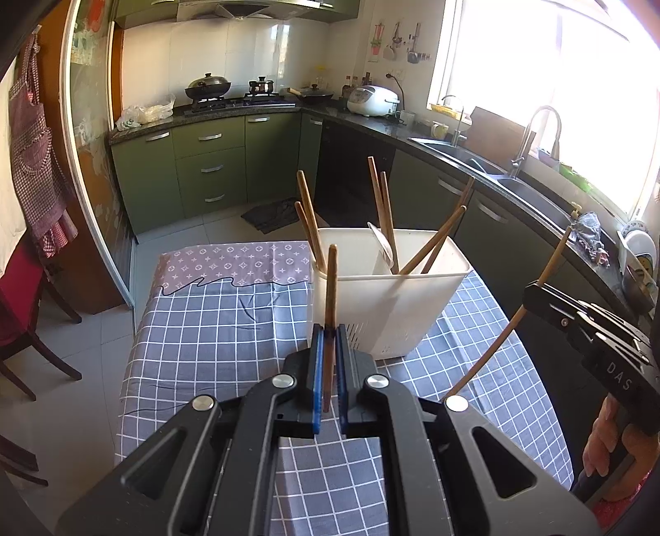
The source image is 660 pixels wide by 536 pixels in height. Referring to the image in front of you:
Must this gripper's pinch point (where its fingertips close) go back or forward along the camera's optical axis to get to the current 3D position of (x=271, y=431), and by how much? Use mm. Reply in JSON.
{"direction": "back", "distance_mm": 73}

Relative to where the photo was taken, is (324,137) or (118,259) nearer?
(118,259)

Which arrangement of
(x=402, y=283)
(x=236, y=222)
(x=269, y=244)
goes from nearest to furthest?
1. (x=402, y=283)
2. (x=269, y=244)
3. (x=236, y=222)

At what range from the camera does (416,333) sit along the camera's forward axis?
0.266m

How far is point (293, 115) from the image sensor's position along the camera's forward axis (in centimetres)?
147.1

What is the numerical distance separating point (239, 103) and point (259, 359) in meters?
1.748

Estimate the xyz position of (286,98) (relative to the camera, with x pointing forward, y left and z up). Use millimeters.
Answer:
(1605, 320, 1318)

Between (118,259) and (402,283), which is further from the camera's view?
(118,259)

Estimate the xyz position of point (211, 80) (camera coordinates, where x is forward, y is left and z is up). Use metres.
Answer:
(1.159, 0.746, 1.216)

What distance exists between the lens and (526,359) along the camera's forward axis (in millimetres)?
309

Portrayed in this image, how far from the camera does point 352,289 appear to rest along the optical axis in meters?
0.190

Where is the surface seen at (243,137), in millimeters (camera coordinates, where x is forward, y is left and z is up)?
(1411, 544, 852)

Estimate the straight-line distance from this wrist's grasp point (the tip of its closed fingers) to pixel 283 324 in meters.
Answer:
0.212

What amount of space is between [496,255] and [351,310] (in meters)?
0.778

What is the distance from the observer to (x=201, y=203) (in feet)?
5.108

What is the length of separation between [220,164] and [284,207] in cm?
61.0

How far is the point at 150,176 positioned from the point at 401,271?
5.389 ft

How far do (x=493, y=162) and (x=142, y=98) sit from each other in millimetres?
2310

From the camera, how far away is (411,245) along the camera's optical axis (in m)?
0.248

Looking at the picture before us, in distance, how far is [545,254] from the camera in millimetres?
568

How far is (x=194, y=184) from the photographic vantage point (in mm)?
1434

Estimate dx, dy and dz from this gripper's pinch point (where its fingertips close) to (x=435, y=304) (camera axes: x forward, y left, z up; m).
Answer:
(0.096, -0.103, 0.002)

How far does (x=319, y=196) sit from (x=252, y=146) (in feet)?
1.884

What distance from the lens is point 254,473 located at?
0.042m

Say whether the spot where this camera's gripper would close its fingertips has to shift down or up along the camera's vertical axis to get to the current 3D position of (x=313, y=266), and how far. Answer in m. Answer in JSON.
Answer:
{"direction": "up", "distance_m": 0.038}

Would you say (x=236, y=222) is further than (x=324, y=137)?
Yes

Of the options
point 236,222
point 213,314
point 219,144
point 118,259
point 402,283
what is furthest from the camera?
point 236,222
